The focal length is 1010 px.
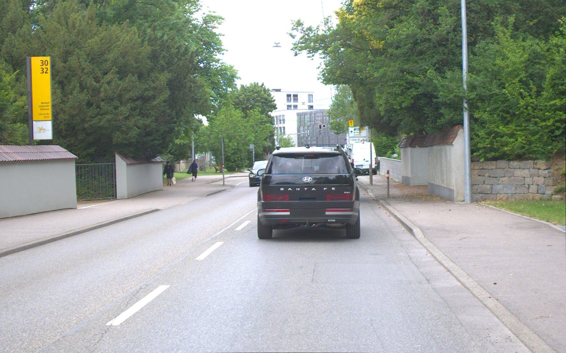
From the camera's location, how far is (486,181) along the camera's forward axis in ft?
94.6

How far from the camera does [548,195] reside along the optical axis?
27.1m

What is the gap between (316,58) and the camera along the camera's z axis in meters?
34.8

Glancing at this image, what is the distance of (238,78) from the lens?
78.6 m

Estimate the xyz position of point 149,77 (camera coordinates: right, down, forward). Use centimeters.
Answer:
(-576, -415, 4411)

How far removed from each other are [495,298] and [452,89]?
1840 centimetres

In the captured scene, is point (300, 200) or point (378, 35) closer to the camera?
point (300, 200)

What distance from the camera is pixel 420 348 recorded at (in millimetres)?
8263

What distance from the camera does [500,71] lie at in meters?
28.0

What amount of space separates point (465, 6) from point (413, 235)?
10.0 meters

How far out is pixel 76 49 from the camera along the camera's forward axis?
41.9m

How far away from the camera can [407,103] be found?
30.6 metres

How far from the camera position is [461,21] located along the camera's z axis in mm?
31856

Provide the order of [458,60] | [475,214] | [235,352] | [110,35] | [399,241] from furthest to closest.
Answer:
[110,35] → [458,60] → [475,214] → [399,241] → [235,352]

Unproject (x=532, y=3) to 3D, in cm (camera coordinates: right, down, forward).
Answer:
(818, -550, 3292)

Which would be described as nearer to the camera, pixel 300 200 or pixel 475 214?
pixel 300 200

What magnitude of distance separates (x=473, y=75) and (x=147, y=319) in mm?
20108

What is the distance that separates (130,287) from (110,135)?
3061 cm

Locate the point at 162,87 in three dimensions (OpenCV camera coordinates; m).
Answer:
(-5.18, -3.72, 44.28)

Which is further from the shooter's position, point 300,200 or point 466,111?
point 466,111

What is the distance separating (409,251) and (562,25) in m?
17.4

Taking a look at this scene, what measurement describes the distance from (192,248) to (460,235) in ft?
16.7

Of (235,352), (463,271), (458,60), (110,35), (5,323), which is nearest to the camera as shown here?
(235,352)
